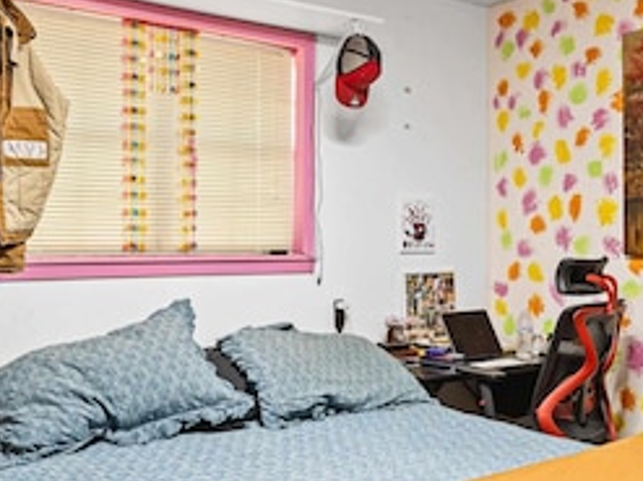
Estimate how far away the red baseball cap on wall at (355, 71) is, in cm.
352.5
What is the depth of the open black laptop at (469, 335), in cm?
388.7
